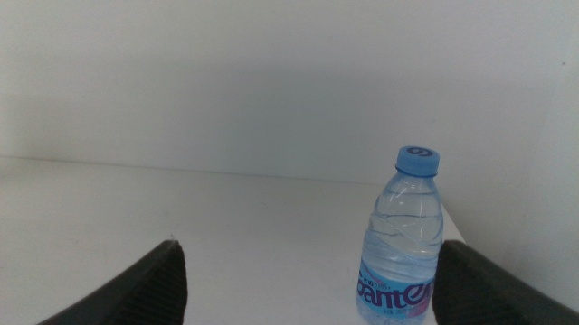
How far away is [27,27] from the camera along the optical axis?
586mm

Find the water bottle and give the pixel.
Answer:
(402, 236)

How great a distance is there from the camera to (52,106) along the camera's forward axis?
63.2 cm

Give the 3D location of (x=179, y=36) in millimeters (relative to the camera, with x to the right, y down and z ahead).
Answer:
(-155, -178, 581)

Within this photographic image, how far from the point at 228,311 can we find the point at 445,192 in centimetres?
42.3

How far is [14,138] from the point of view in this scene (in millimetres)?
657

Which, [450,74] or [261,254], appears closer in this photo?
[261,254]

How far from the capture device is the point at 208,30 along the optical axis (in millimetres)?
574

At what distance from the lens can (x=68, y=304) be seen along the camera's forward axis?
0.366 meters

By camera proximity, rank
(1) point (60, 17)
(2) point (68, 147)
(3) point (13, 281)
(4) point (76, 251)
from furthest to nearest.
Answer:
(2) point (68, 147) → (1) point (60, 17) → (4) point (76, 251) → (3) point (13, 281)

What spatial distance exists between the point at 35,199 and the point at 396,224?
1.522ft

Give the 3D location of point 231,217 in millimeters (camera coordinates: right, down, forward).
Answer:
(-75, 71, 531)

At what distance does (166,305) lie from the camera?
0.103 meters

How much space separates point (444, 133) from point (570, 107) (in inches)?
6.29

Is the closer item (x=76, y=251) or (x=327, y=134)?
(x=76, y=251)

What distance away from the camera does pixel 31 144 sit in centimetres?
66.1

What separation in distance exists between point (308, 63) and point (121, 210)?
32.3 cm

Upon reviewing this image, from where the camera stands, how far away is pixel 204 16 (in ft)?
1.863
